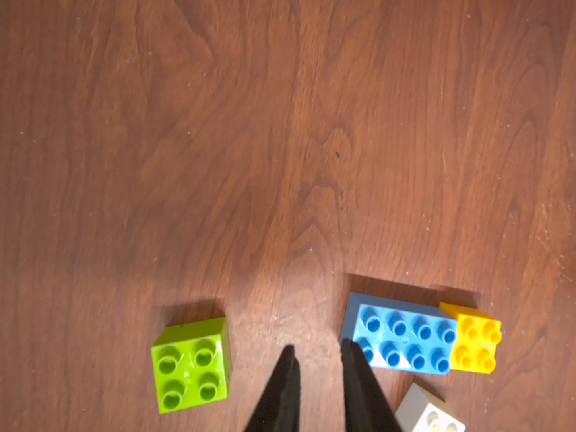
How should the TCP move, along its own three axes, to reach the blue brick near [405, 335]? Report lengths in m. Right: 0.04 m, down: 0.05 m, forward: 0.04 m
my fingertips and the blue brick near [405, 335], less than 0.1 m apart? Yes
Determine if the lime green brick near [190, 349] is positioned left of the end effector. Yes
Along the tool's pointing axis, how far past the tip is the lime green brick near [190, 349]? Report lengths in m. 0.02 m
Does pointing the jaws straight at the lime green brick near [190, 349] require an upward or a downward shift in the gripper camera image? Down
